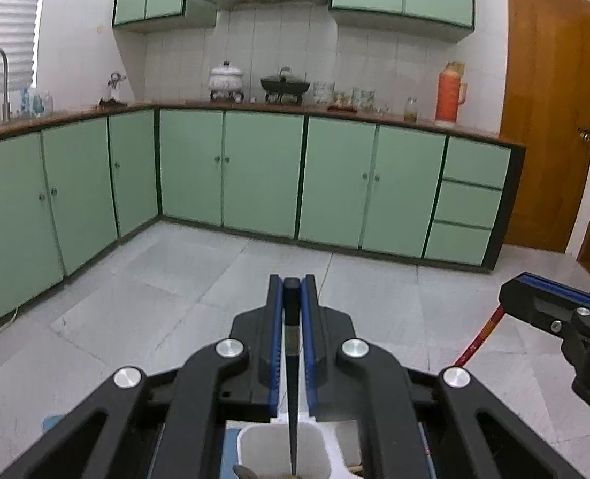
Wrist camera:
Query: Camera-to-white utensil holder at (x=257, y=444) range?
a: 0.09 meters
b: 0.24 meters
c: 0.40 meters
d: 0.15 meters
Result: b
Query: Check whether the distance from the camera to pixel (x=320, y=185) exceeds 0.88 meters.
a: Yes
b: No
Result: a
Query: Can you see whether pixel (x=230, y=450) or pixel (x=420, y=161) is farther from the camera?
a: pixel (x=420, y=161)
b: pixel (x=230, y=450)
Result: a
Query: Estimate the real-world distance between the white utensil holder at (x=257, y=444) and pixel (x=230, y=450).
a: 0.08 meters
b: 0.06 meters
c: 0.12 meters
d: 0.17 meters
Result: c
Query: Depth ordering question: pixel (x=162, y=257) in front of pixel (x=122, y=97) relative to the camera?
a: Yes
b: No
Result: a
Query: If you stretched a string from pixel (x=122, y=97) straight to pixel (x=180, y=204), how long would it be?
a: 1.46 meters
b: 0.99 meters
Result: b
